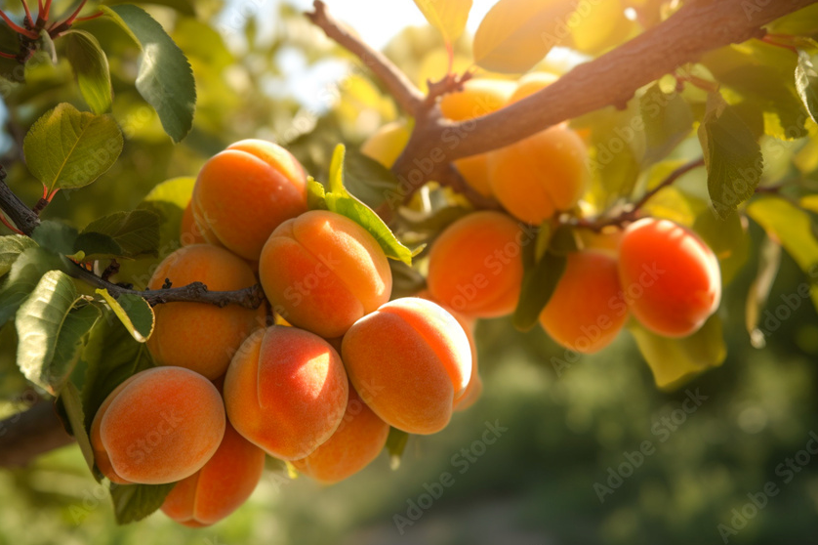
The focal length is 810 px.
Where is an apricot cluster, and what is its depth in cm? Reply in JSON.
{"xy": [278, 348], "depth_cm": 28.2}
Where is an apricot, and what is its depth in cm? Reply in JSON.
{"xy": [157, 427], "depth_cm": 27.0}
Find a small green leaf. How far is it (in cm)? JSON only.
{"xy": [159, 69], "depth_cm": 33.2}
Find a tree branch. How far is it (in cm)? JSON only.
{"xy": [369, 59], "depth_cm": 40.8}
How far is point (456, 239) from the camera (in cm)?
38.0
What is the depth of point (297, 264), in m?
0.290
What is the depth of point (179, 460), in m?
0.276
